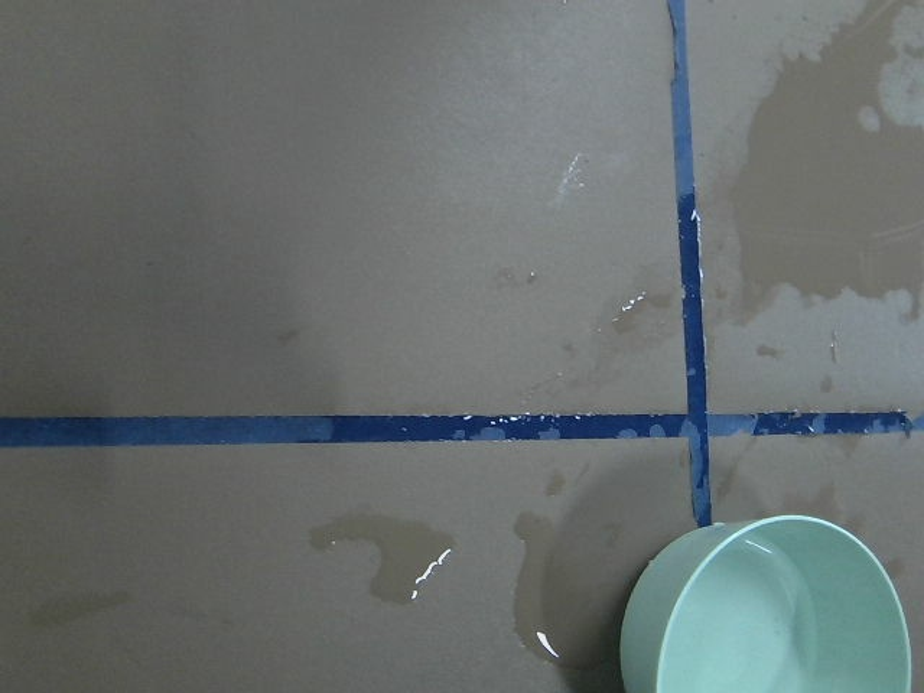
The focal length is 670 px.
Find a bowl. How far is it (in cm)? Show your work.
Location: (765, 607)
Edge pixels: (627, 604), (901, 604)
Size in the image = 901 - 627 = 274 px
True size: about 11.0 cm
Depth = focal length * true size / size in the image = 670 * 11.0 / 274 = 26.9 cm
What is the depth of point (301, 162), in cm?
25.3
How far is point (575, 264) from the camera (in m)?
0.286
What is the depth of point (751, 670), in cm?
28.7
